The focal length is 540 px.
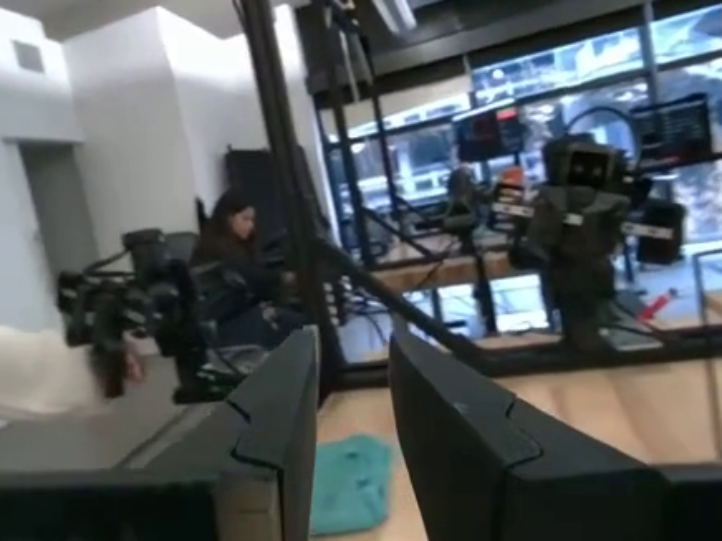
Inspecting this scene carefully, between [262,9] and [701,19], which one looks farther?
[701,19]

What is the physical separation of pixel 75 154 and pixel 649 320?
4.98m

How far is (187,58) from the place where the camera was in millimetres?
4591

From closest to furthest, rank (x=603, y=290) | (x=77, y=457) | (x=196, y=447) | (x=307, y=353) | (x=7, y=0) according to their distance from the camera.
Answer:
(x=196, y=447), (x=307, y=353), (x=603, y=290), (x=77, y=457), (x=7, y=0)

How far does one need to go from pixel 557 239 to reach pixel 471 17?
4.46 meters

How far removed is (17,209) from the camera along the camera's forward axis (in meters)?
3.94

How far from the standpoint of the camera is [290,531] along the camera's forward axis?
0.06 metres

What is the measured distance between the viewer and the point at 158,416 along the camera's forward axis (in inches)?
135.86

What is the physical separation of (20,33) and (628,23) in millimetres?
4821

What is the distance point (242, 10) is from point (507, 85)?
13.668 feet

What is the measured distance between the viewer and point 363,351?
35.70 inches

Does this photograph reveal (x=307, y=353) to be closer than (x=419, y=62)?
Yes

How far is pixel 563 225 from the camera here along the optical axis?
1.869 feet

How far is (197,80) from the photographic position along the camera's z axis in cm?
469.3

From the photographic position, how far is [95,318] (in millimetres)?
696

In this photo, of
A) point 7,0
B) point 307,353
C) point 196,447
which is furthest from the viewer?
point 7,0

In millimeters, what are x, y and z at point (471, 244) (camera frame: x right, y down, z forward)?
(357, -88, 1810)

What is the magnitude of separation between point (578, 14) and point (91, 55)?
4.05 meters

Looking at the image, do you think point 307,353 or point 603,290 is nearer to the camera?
point 307,353

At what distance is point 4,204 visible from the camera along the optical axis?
383.4 cm

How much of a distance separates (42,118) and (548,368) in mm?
4748

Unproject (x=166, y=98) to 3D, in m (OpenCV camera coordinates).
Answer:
(-1.659, -1.468, 4.442)

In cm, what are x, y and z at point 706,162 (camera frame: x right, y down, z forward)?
(233.1, -73.1, 383.1)
